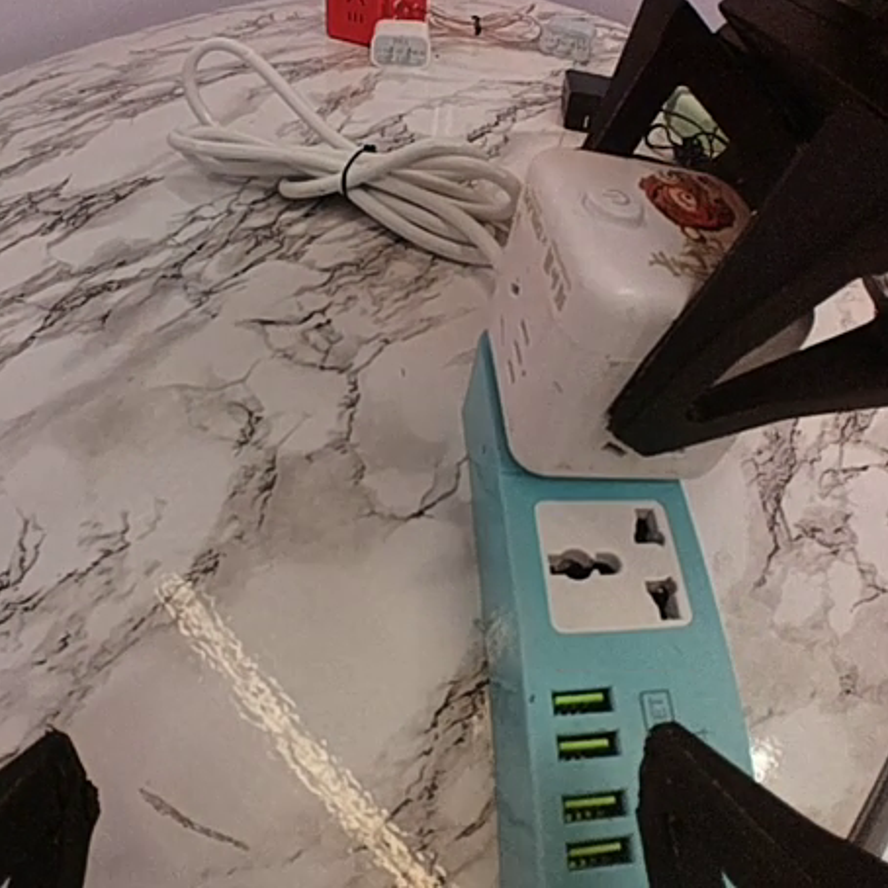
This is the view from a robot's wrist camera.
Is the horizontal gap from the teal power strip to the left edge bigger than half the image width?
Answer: yes
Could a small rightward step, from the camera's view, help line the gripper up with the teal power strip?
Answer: yes
